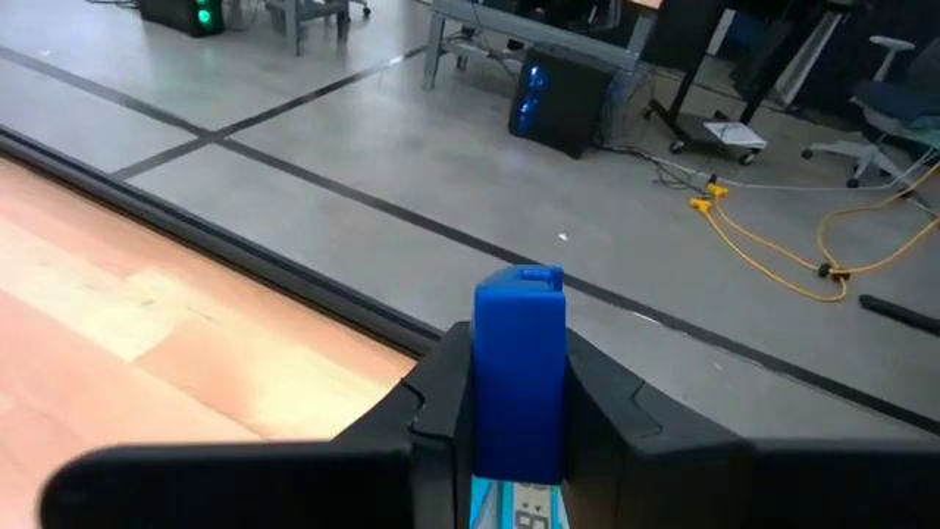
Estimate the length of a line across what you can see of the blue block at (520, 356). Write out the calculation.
Real size ~ 4.4 cm
Edges: (520, 265), (520, 481)
Size in pixels = 481 - 265 = 216 px
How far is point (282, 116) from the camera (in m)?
2.429
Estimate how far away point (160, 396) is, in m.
0.289
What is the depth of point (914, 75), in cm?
322.4
